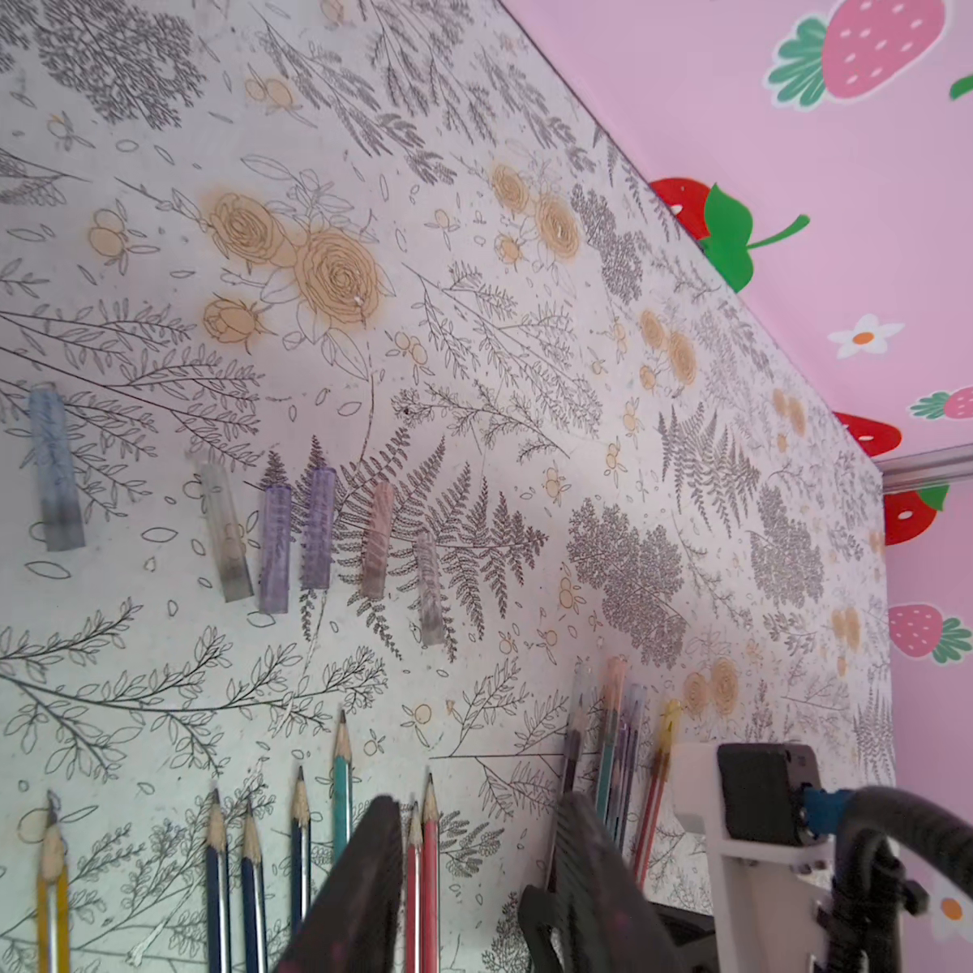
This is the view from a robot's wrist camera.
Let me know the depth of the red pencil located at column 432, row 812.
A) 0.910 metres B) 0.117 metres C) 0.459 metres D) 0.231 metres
D)

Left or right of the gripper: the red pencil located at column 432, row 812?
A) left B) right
A)

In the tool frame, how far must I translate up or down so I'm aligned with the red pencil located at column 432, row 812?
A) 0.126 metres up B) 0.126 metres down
B)

